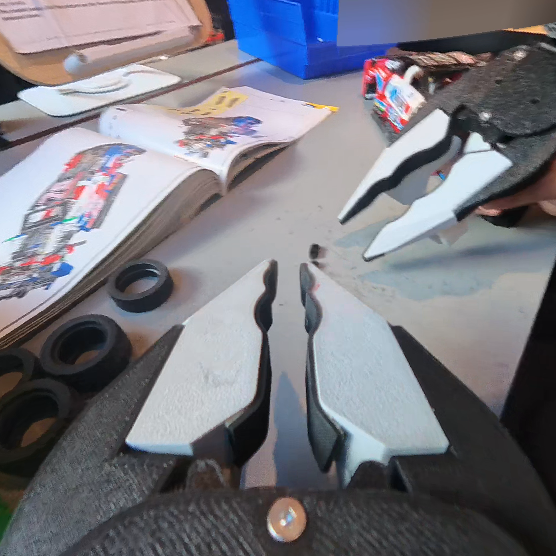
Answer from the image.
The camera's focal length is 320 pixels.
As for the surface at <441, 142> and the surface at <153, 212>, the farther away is the surface at <153, 212>.
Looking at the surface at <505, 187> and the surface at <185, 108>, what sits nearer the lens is the surface at <505, 187>.
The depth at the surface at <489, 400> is 17.3 centimetres.
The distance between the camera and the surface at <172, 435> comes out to 6.5 centimetres.
